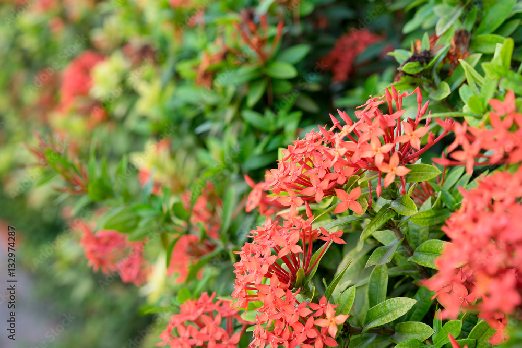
In this image, which is closer: the surface at (490, 6) or the green leaf at (387, 311)?
The green leaf at (387, 311).

Could you figure out which of the four-petaled flower at (331, 321) and the surface at (488, 21) is farther away?
The surface at (488, 21).

need distance the green leaf at (387, 311) to the four-petaled flower at (331, 321)
2.0 inches.

Distance of the surface at (294, 162) from camera < 19 inches?
Yep.

depth from camera for the surface at (291, 276)
13.2 inches.

Next, the distance between the surface at (291, 276) and the surface at (294, 162).
3.2 inches.

